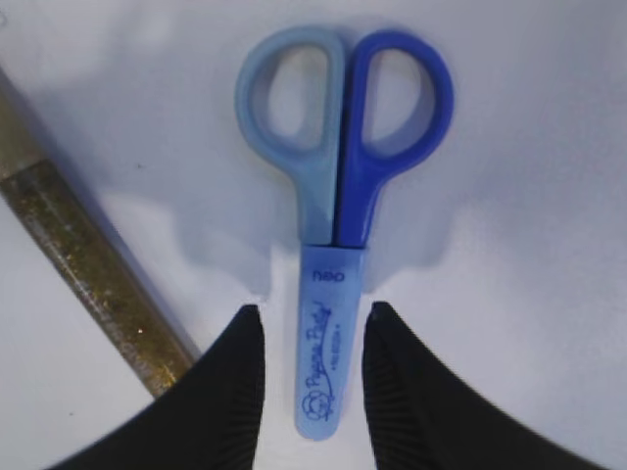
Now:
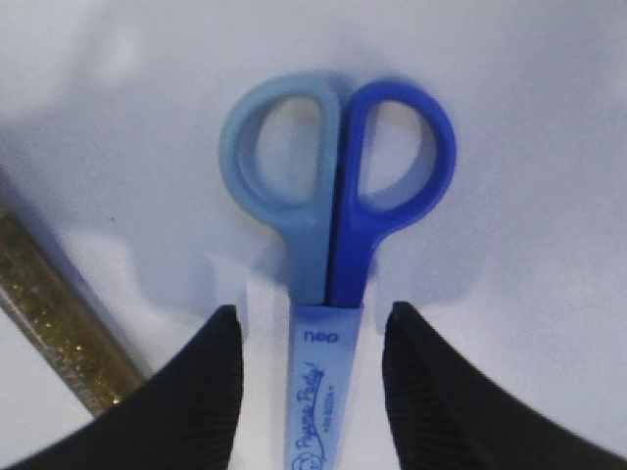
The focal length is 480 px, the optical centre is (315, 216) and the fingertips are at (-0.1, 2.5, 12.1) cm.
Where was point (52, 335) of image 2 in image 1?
[83, 271]
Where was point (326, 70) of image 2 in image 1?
[333, 22]
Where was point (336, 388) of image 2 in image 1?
[343, 326]
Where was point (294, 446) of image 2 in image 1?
[304, 385]
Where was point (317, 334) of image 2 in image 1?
[324, 273]
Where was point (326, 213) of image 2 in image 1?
[333, 157]
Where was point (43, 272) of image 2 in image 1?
[75, 213]
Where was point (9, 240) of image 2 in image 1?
[45, 181]
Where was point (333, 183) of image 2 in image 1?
[339, 129]
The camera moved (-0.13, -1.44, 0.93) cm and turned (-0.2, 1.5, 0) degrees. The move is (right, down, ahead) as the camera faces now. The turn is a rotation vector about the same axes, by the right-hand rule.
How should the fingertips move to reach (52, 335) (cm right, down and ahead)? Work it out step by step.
Same point in image 1: (83, 271)
Lens distortion: small
Without the rotation = (83, 271) rotated by (0.2, -1.5, 0) degrees = (67, 270)
Disparity in y = 270 − 335 = -65 px
Pixels from centre = 270 − 216 = 54 px
Depth = (focal length × move down − pixels from centre × move ahead) ÷ disparity = (480 × (-1.44) − 54 × 0.93) ÷ (-65) = (-691.2 − 50.22) ÷ (-65) = -741.42 ÷ (-65) = 11.4 cm
Right of the camera = (x − centre x) × depth ÷ focal length = (52 − 315) × 11.4 ÷ 480 = -6.2 cm
Down from the camera = (y − centre y) × depth ÷ focal length = (335 − 216) × 11.4 ÷ 480 = 2.8 cm
Offset = (right, down, depth) − fingertips = (-6.2, 2.8, 11.4) − (-0.1, 2.5, 12.1) = (-6.1, 0.3, -0.7) cm
If I closed now, would that point be between the fingertips? no
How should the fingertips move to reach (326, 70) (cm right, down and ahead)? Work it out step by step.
Same point in image 1: (333, 22)
Lens distortion: small
Without the rotation = (333, 22) rotated by (0.2, -1.5, 0) degrees = (320, 20)
Disparity in y = 20 − 70 = -50 px
Pixels from centre = 20 − 216 = -196 px
Depth = (focal length × move down − pixels from centre × move ahead) ÷ disparity = (480 × (-1.44) − (-196) × 0.93) ÷ (-50) = (-691.2 − (-182.28)) ÷ (-50) = -508.92 ÷ (-50) = 10.2 cm
Right of the camera = (x − centre x) × depth ÷ focal length = (326 − 315) × 10.2 ÷ 480 = 0.2 cm
Down from the camera = (y − centre y) × depth ÷ focal length = (70 − 216) × 10.2 ÷ 480 = -3.1 cm
Offset = (right, down, depth) − fingertips = (0.2, -3.1, 10.2) − (-0.1, 2.5, 12.1) = (0.3, -5.6, -1.9) cm
If I closed now, would that point be between the fingertips? no
